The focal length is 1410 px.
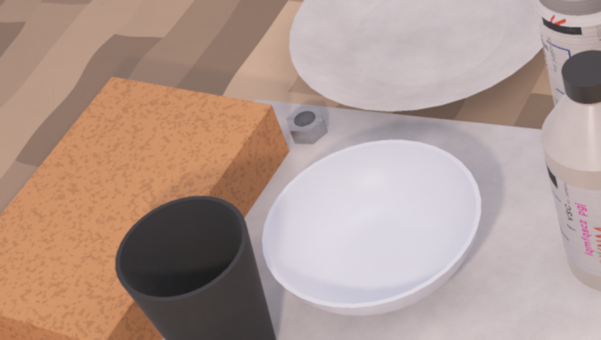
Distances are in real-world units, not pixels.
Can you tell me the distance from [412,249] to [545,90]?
6.60 inches

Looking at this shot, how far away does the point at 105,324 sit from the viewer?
0.886m

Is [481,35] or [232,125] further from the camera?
[481,35]

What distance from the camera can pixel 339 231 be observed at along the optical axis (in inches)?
37.31

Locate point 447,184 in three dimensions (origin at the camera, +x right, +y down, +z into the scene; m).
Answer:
(0.097, 0.010, 0.926)

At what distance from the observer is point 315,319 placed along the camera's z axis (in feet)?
2.974

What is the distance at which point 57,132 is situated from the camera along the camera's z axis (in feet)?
3.665

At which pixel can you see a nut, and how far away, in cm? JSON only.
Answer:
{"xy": [304, 120], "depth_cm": 103.8}

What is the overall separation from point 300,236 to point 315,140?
10.9 cm

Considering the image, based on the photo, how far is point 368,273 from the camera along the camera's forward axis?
3.007ft

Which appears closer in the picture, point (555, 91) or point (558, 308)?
point (558, 308)

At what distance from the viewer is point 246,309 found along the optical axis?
840 mm

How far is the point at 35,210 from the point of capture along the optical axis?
3.220 feet

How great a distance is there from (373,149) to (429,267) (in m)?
0.094

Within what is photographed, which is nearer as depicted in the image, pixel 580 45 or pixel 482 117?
pixel 580 45

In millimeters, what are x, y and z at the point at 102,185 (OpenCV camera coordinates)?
(-138, 11, 981)

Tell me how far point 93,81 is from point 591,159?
50.0 cm

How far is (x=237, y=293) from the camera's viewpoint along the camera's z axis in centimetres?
82.5
